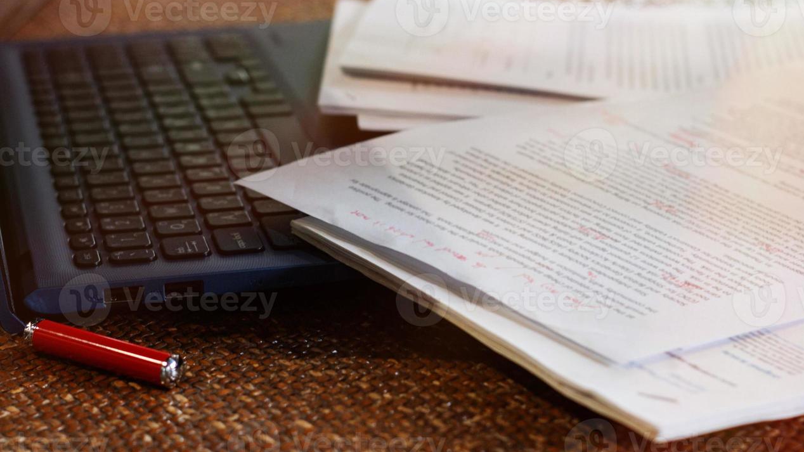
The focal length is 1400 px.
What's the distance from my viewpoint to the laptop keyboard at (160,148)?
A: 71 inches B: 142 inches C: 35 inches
C: 35 inches

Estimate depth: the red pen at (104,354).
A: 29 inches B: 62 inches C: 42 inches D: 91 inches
A: 29 inches

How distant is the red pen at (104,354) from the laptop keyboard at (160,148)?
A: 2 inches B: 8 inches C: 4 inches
B: 8 inches

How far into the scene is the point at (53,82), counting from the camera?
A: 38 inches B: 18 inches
A: 38 inches

